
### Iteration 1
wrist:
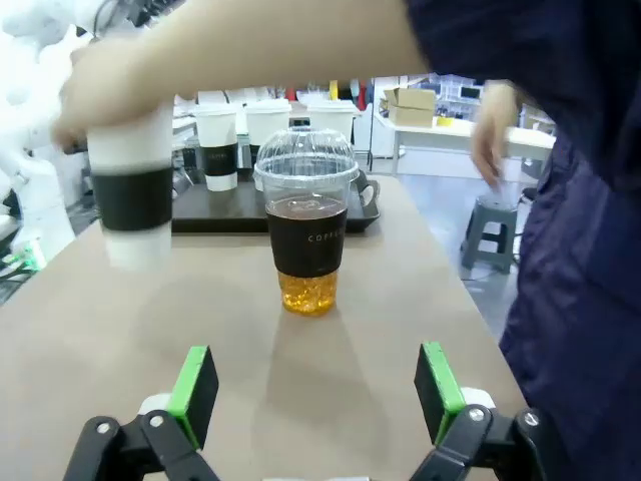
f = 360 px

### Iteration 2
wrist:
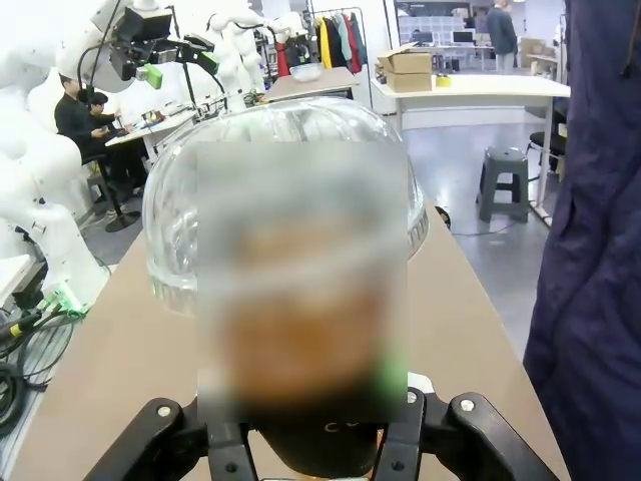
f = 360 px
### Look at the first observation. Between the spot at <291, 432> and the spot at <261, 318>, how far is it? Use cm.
Straight line: 14.0cm.

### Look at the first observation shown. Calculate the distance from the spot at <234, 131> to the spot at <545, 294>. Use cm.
The distance is about 58.5cm.

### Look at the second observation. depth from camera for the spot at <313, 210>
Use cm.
It's roughly 7.8cm from the lens.

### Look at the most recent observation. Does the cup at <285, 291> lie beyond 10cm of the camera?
no

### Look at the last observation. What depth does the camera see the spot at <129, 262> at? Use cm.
Looks like 62.0cm.

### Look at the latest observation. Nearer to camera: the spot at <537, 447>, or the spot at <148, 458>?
Pretty sure it's the spot at <148, 458>.

